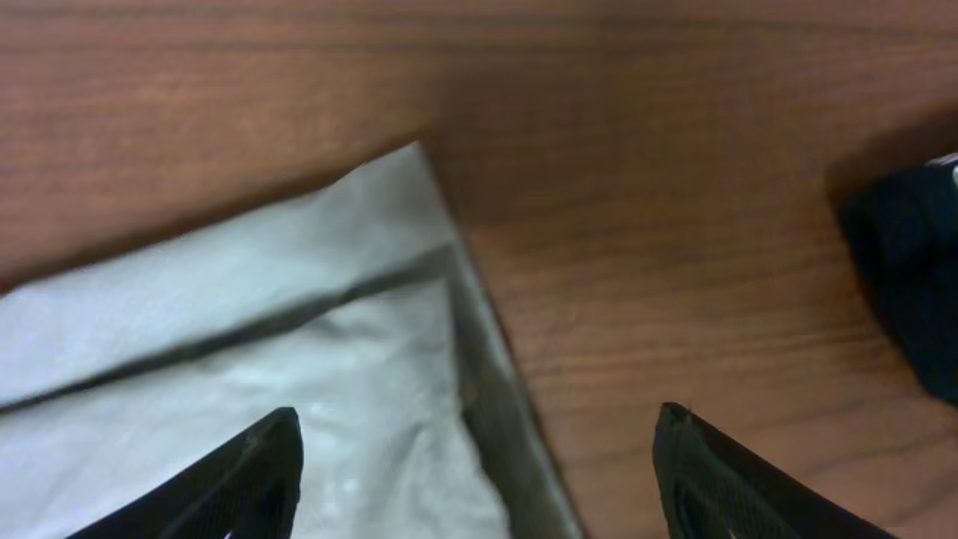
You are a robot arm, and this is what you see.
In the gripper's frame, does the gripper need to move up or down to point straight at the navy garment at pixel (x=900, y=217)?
up
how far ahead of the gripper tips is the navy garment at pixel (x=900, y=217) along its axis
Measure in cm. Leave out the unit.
7.1
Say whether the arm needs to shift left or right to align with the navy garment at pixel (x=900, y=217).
right
